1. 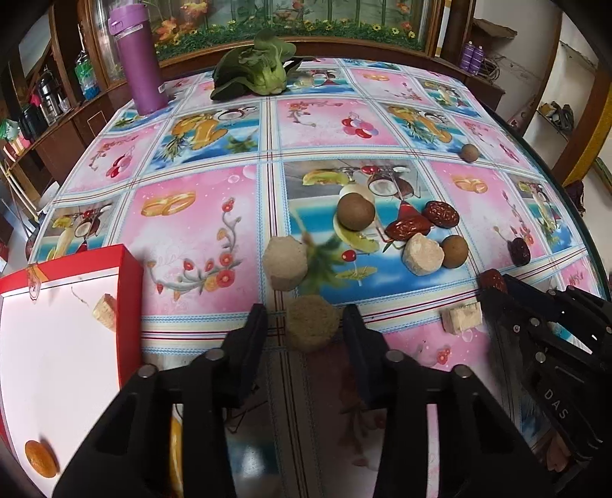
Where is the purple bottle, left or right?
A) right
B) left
B
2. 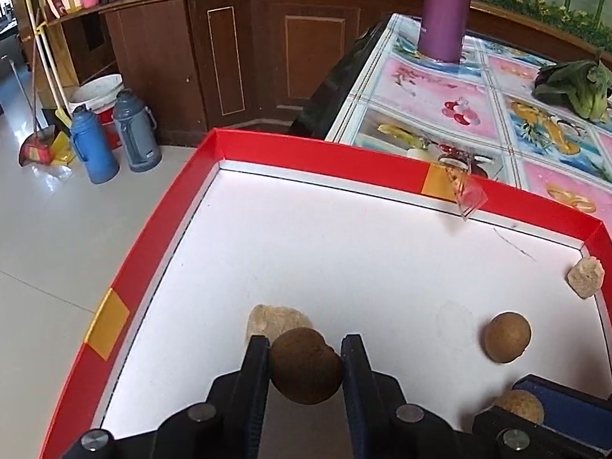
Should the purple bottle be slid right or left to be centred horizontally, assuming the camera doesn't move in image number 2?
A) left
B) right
A
